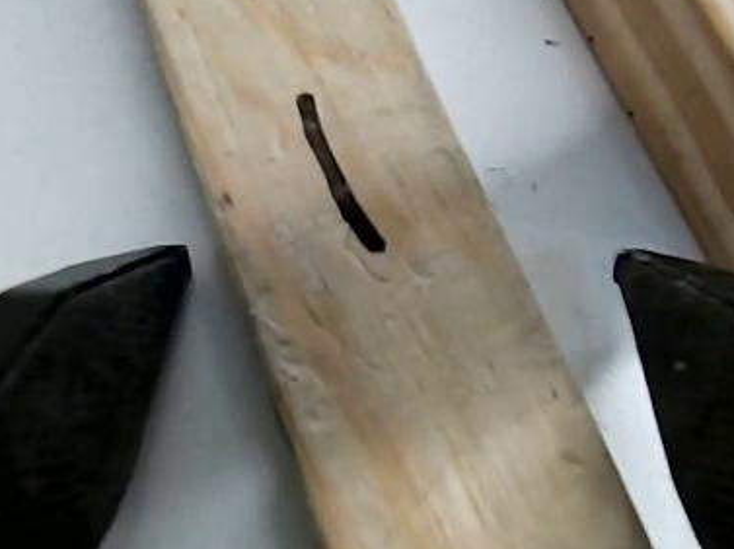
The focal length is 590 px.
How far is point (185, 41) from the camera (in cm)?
9.0
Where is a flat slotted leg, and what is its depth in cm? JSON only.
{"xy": [330, 183], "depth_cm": 8.6}
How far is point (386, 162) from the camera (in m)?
0.09
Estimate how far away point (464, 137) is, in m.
0.11
